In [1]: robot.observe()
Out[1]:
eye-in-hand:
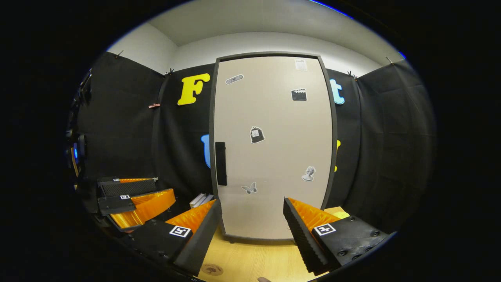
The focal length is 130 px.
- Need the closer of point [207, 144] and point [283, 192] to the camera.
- Point [283, 192].
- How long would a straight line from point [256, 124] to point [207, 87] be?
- 70.8cm.
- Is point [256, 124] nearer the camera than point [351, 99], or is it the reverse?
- Point [256, 124].
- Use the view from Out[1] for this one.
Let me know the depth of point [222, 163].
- 39.4cm.
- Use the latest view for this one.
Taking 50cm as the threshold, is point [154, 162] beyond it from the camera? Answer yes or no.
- Yes.
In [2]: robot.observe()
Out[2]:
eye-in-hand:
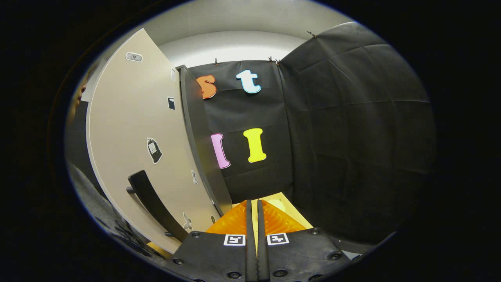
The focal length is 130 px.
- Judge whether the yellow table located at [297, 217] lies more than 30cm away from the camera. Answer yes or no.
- Yes.
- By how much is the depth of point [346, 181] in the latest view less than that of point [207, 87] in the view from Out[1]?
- 21.8cm.
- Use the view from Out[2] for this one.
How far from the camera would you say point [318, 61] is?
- 61.5cm.
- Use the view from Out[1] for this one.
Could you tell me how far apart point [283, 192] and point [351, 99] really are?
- 116.3cm.
